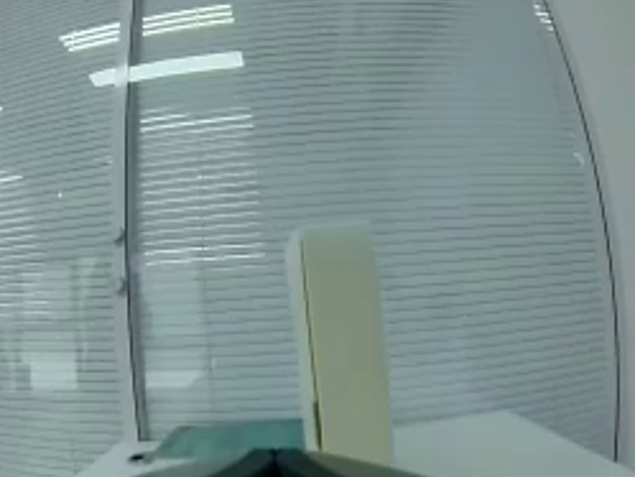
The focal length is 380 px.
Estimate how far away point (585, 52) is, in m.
0.717
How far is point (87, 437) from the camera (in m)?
0.758
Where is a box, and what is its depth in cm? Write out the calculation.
Pixel: (343, 345)
Opposite edges: (298, 352), (384, 343)
Size in the image = √((384 − 298)² + (352 − 343)²) = 86 px
Physical size ≈ 6.4 cm
Distance from the camera = focal length × physical size / size in the image = 380 × 6.4 / 86 = 28.3 cm
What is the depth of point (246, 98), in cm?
82.4
